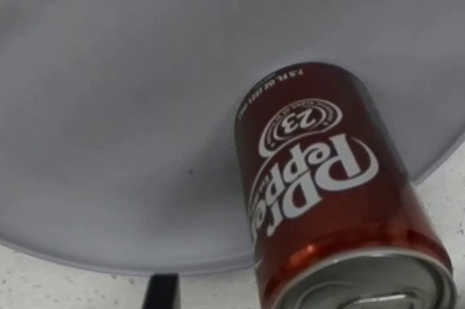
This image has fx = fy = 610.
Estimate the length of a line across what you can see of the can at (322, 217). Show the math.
Actual size ≈ 5.1 cm
Edge pixels: (254, 246), (410, 182)
Size in pixels = √((410 - 254)² + (246 - 182)²) = 169 px
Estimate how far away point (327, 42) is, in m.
0.229
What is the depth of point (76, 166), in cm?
26.1
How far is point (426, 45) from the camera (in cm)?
23.1
